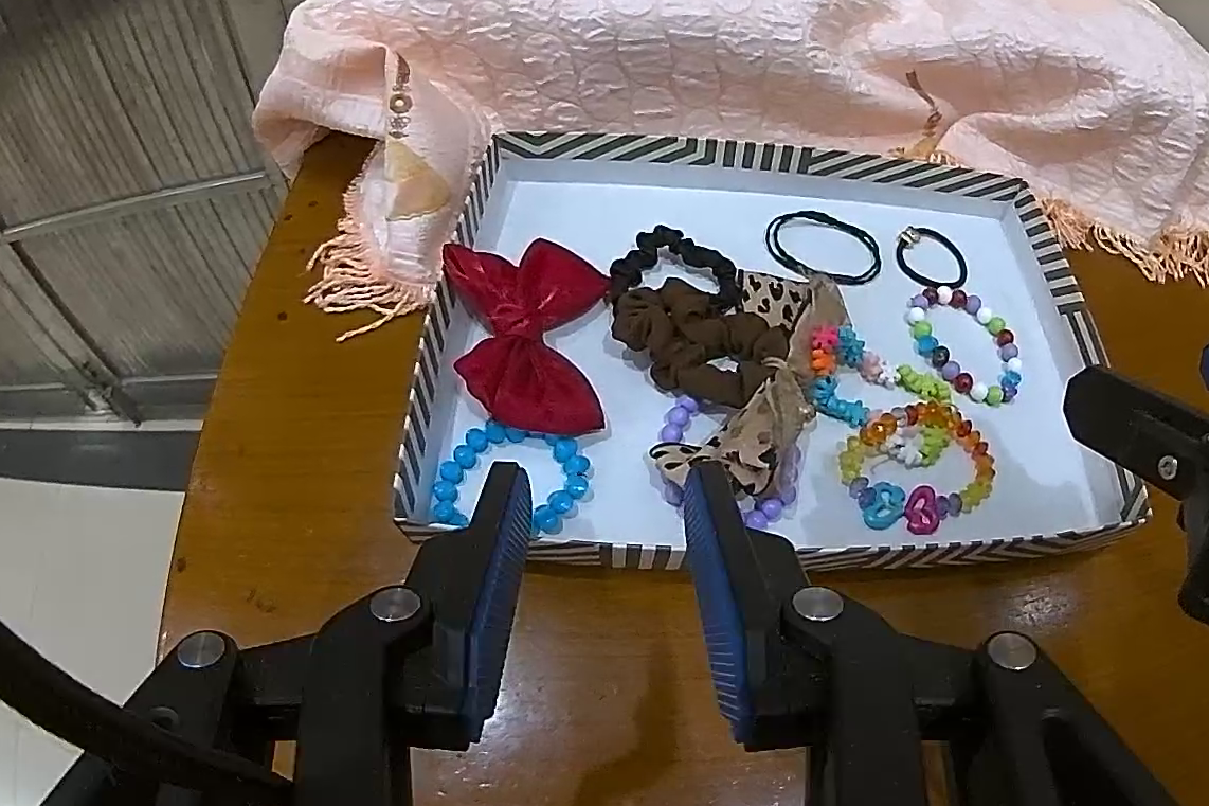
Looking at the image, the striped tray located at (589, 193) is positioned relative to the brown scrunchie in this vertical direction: up.
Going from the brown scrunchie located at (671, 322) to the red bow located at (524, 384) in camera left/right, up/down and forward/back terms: 6.3 cm to the left, 2.6 cm down and 1.1 cm back.
